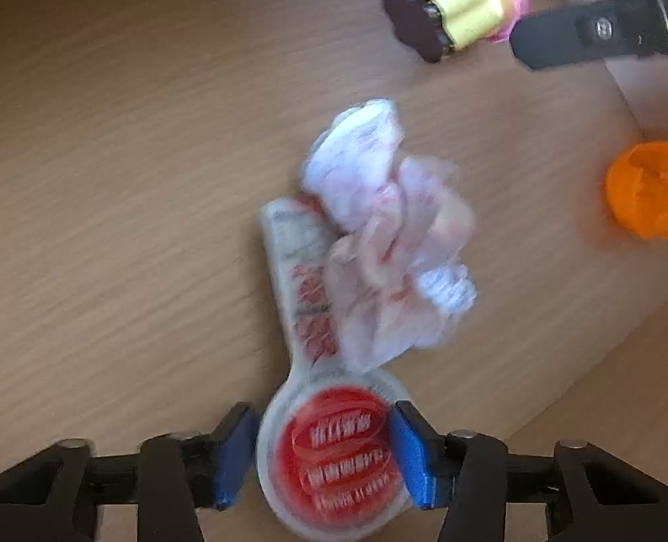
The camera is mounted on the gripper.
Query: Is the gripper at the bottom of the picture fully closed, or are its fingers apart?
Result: The gripper is open, with its fingers apart.
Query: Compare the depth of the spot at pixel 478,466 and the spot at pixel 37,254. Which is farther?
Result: spot at pixel 37,254
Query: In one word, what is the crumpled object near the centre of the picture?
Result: Tissue
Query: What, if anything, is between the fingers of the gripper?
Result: The round red and white end of an object with a flat handle is between the gripper's fingers.
